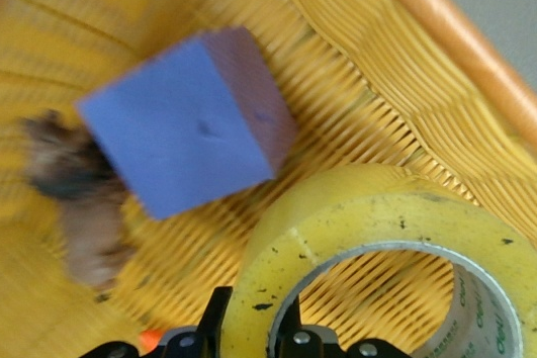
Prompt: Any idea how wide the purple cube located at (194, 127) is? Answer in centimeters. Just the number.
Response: 8.0

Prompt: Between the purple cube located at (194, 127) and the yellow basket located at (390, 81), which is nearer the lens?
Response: purple cube

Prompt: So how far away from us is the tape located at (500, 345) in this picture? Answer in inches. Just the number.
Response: 4.9

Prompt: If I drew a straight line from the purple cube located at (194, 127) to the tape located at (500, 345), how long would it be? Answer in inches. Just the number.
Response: 5.1

